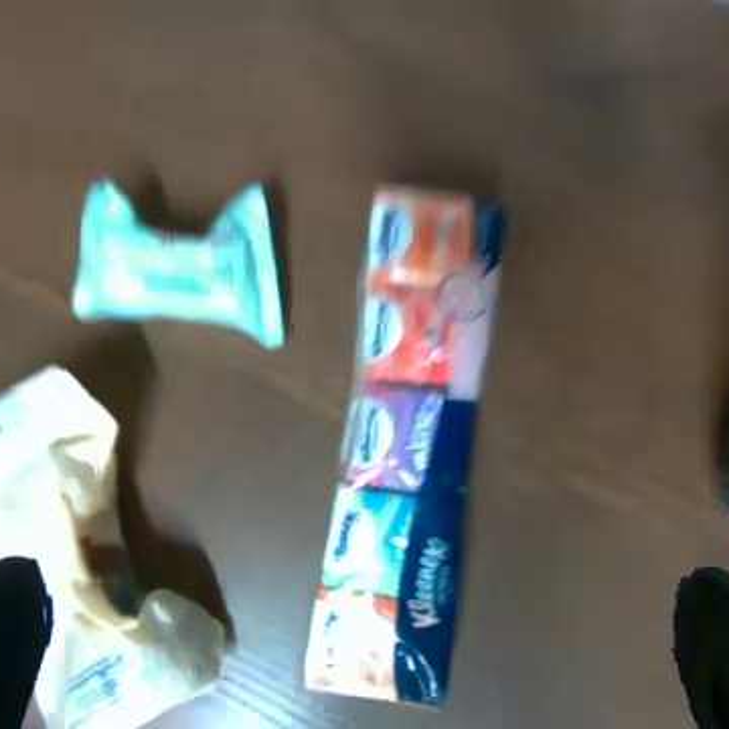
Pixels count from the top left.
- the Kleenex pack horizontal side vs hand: right
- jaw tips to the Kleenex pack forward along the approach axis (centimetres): 22
